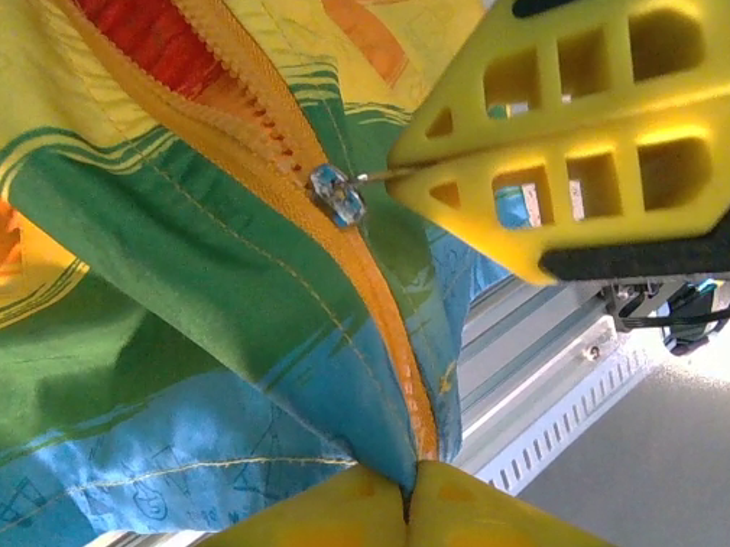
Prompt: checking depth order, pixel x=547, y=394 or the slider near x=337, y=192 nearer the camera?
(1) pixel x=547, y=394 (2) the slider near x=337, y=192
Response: (2)

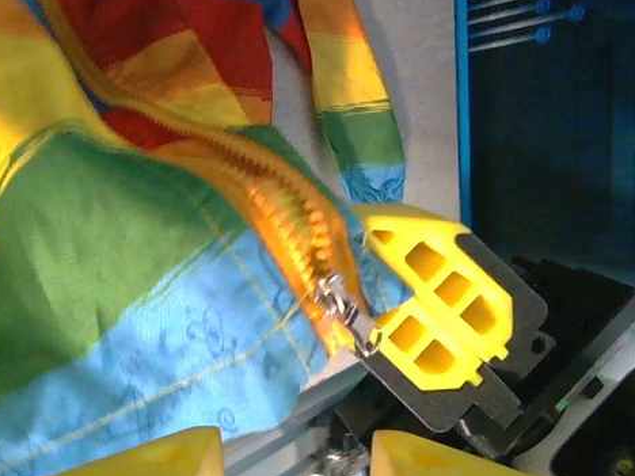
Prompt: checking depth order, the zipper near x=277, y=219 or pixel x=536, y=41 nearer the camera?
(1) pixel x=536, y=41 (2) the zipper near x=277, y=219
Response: (2)

